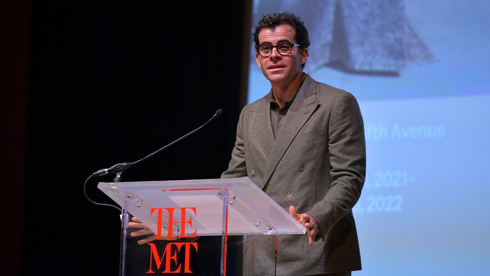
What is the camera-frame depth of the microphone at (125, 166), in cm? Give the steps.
Opposite edges: (88, 179), (222, 111)
Physical span across the line of sight ≈ 44.6 cm
Span in pixels = √((222 - 88)² + (179 - 111)²) = 150 px
Focal length ≈ 2970 px
Distance from the camera = focal length × physical span / span in pixels = 2970 × 44.6 / 150 = 883.1 cm
